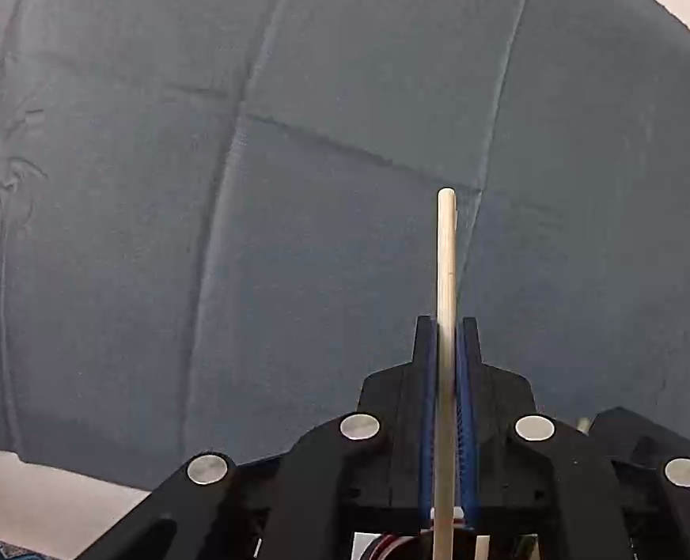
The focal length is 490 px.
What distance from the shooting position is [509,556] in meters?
0.168

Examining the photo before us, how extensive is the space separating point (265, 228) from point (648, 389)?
19.24 inches

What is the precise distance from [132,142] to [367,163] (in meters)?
0.174

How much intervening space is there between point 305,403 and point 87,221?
0.210 meters

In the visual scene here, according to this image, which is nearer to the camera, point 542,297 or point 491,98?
point 491,98

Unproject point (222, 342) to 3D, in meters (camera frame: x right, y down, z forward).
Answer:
(-0.090, 0.046, 0.349)

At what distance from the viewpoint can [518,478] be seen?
7.3 centimetres

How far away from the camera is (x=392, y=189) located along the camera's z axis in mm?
366

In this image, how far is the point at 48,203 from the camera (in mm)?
296

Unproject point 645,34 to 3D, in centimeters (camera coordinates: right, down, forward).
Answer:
(33.1, -27.4, 42.1)

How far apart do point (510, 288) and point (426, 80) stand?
194 millimetres

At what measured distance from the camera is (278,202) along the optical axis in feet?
1.125

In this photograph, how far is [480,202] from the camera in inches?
15.39

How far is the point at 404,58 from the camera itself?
35.1cm

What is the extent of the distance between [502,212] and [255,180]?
208 millimetres

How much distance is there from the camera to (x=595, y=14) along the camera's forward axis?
0.396 metres

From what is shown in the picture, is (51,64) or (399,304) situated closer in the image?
(51,64)

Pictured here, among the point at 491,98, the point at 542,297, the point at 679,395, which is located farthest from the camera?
the point at 679,395

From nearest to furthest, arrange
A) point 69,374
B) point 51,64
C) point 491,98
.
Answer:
1. point 51,64
2. point 69,374
3. point 491,98

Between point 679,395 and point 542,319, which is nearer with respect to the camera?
point 542,319

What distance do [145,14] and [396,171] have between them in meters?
0.225

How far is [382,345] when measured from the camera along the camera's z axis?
387mm

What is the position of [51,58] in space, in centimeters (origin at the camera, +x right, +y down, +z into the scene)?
(-21.9, -14.3, 27.6)
